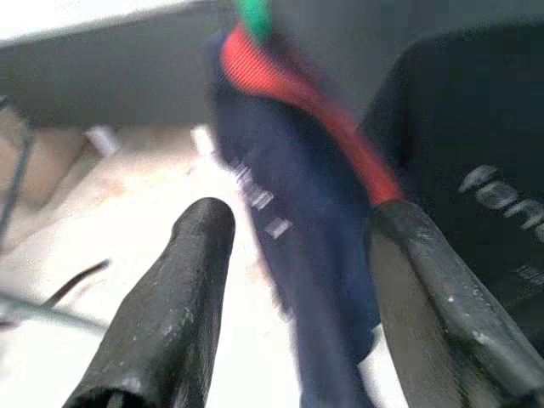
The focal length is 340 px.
Prompt: how far apart the surface at (422,287) and the surface at (410,274)
Use inches.
Response: approximately 0.2 inches

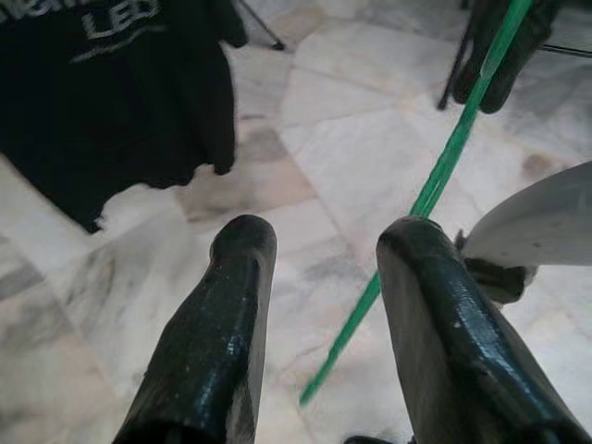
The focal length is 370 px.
Prompt: how far apart the surface at (401,103) and the surface at (207,228)
Use inches.
Response: approximately 24.2 inches

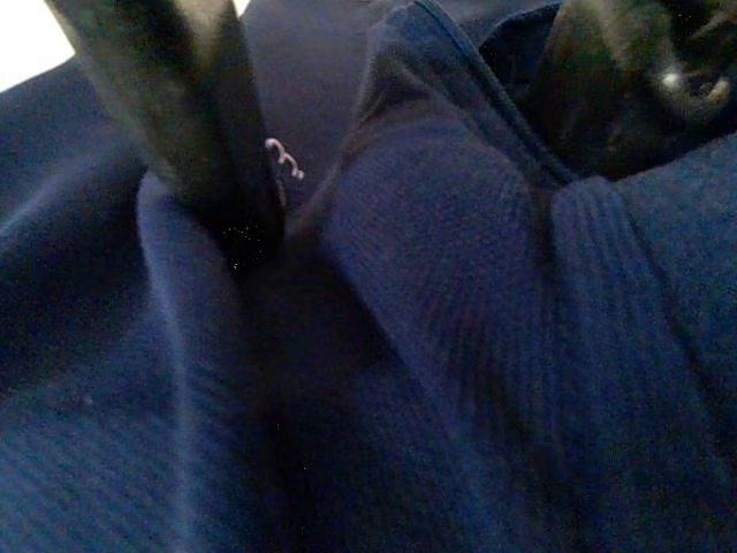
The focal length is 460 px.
Prompt: how far apart the surface at (595,335) and the surface at (222,228)
Use inches.
Response: approximately 2.1 inches

